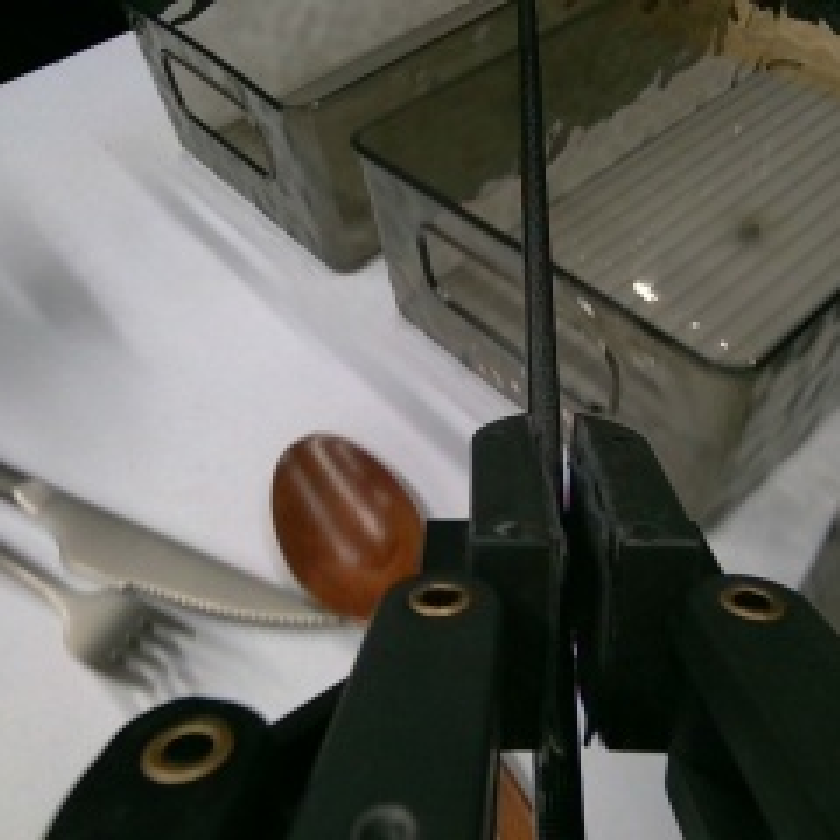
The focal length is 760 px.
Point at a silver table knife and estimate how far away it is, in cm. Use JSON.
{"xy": [117, 551], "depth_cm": 24.4}
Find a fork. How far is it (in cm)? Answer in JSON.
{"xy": [113, 621], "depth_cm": 22.9}
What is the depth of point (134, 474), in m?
0.267
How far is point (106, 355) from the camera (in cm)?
30.6
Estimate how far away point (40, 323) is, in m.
0.322
